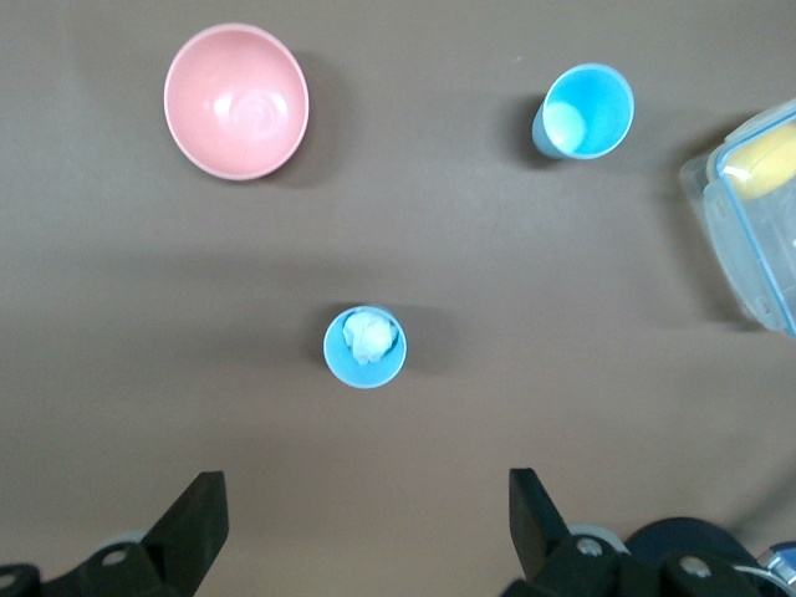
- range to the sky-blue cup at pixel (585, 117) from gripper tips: 437 millimeters
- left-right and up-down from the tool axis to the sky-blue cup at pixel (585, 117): right 196 millimeters; up 203 millimeters
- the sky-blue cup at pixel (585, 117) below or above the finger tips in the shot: above
